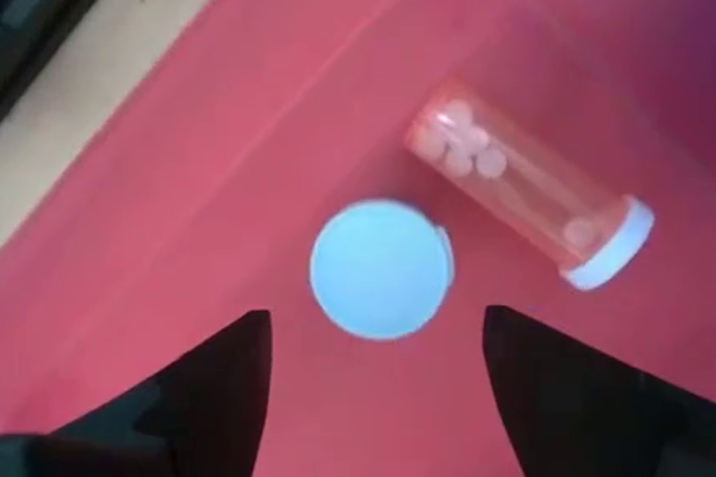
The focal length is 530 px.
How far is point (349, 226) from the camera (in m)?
0.10
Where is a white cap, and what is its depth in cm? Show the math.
Position in the image: (612, 257)
Opposite edges: (578, 288), (647, 207)
Apparent size = sqrt((647 - 578)^2 + (288 - 207)^2) = 106 px
True size ≈ 2.5 cm
Depth = focal length * true size / apparent size = 530 * 2.5 / 106 = 12.5 cm
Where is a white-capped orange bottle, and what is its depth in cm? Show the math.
Position in the image: (587, 224)
Opposite edges: (418, 118), (630, 259)
Apparent size = sqrt((630 - 418)^2 + (259 - 118)^2) = 255 px
True size ≈ 6.6 cm
Depth = focal length * true size / apparent size = 530 * 6.6 / 255 = 13.7 cm
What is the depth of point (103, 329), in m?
0.18
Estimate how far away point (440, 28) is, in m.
0.15
